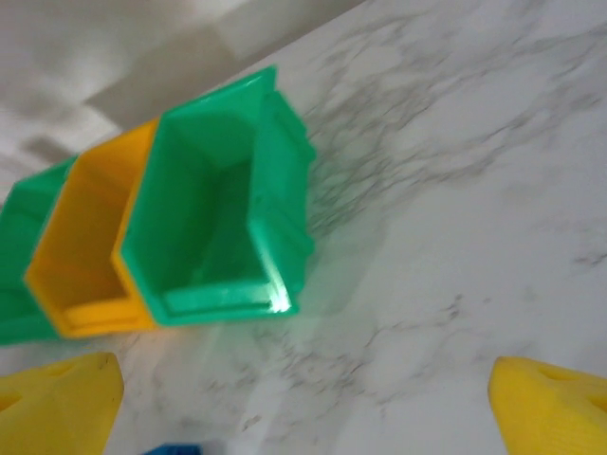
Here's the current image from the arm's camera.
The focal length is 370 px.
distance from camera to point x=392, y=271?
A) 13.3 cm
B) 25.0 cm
B
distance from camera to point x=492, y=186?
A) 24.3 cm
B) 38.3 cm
A
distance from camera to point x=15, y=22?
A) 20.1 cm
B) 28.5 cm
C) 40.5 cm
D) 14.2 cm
C
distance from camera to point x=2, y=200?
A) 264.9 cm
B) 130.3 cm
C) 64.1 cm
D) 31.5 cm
C
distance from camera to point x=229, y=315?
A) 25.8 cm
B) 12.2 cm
A
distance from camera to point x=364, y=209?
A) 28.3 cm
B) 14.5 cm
A
